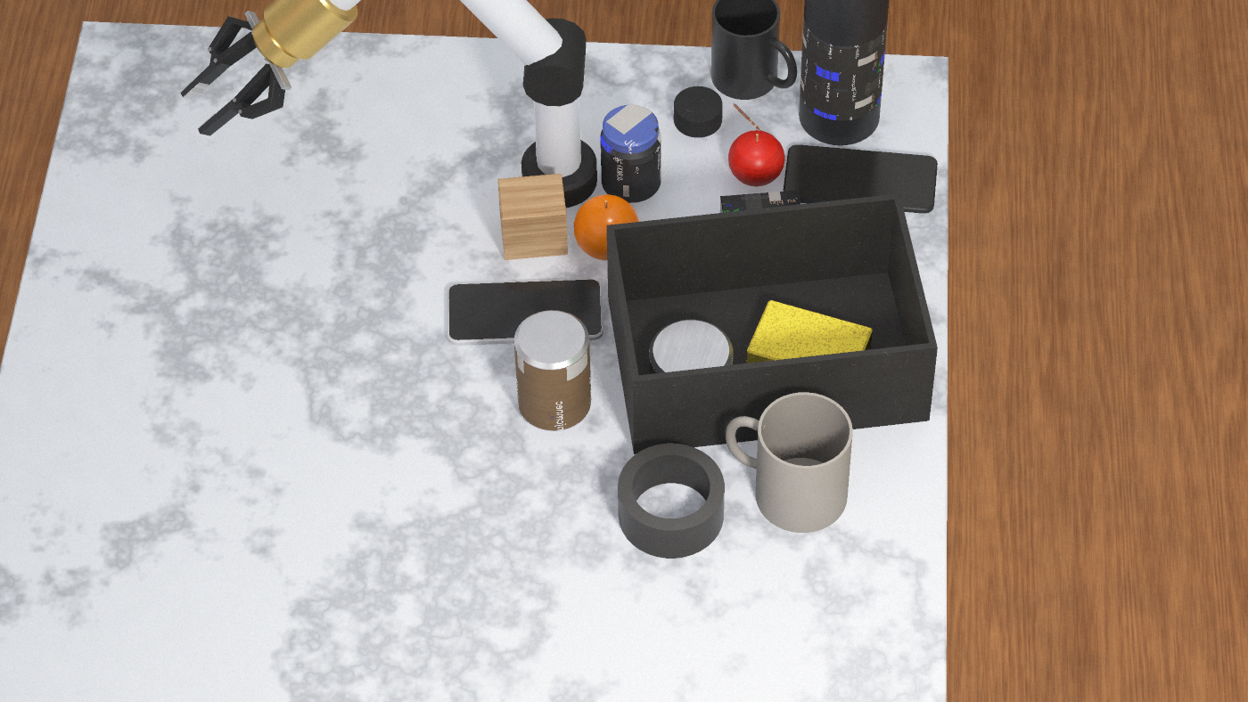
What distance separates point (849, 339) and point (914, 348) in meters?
0.130

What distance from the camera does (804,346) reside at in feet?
10.293

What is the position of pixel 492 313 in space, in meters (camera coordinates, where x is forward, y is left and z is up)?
(3.199, 0.136, 0.039)

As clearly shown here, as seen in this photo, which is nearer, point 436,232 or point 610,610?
point 610,610

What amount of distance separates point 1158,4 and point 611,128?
1359mm

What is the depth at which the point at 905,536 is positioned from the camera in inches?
119.40

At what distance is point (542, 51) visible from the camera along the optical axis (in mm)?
3129

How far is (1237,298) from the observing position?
4.010 meters

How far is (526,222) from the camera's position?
10.520 ft

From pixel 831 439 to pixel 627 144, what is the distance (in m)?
0.404

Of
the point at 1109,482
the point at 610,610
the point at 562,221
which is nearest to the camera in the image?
the point at 610,610

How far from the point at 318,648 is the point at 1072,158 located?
5.220 feet

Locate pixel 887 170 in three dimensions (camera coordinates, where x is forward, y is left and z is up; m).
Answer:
(3.313, -0.281, 0.193)

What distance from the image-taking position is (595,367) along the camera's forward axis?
3.165m

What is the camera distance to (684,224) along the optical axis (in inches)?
123.15

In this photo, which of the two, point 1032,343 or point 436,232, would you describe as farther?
point 1032,343

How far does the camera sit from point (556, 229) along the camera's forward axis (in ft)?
10.566

